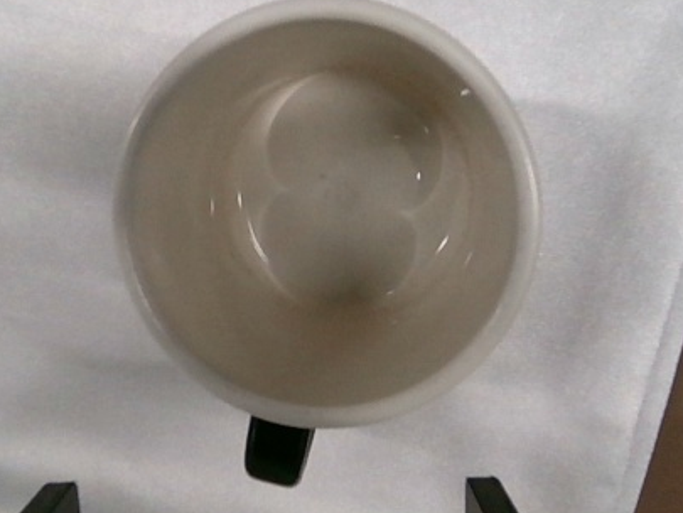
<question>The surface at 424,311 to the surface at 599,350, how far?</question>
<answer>2.4 inches</answer>
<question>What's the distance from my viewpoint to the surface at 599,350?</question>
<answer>8.8 inches</answer>
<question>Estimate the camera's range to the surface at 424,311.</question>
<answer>8.7 inches</answer>
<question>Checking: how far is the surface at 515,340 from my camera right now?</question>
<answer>8.9 inches</answer>
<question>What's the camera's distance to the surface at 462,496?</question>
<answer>9.1 inches</answer>
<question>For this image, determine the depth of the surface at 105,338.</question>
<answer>9.3 inches</answer>
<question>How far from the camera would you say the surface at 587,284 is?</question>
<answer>8.7 inches</answer>
